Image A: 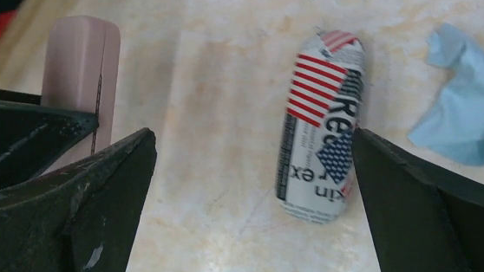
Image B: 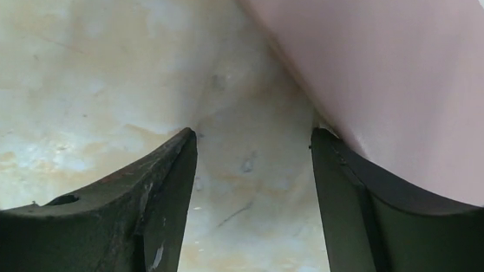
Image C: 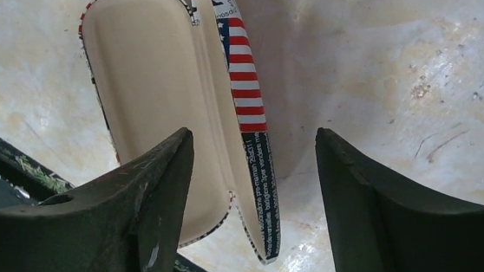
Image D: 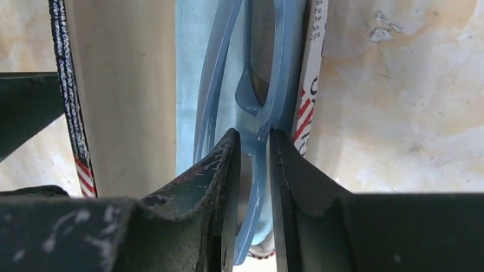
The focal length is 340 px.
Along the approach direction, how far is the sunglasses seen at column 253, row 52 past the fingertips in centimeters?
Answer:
3.2 cm
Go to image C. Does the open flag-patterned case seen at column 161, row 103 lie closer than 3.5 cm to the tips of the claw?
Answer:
no
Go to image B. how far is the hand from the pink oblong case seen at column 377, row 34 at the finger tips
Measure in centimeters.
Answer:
6.6 cm
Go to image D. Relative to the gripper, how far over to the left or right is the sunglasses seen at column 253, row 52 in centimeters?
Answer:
left 0.2 cm
